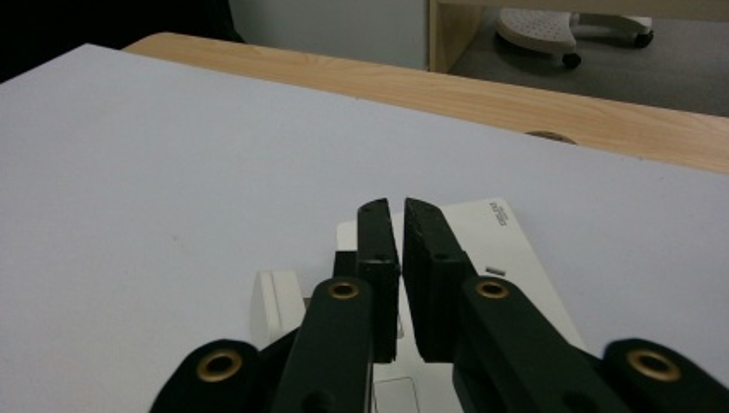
What depth does the camera see the white plug at pixel <274, 303> at?
14.4 cm
Where along the depth axis is the white power strip at pixel <516, 258>, counting from the camera?
15.8 cm
In this photo, does point <177, 236> lie less than 10 cm from the point the shot was taken from?
no
Is point <697, 351> set back farther from the camera than point <571, 133>?
no
Does point <202, 279> fall at a range of less than 10 cm from the camera?
no
Please determine how far apart point <177, 236> and the white power strip at pixel <516, 258> are.
18.7 cm
Give an estimate of the distance between point <325, 219> and the white plug at pixel <274, 303>.
8.2 cm
Has point <258, 105> got more than 10 cm of space between it and the camera?
yes
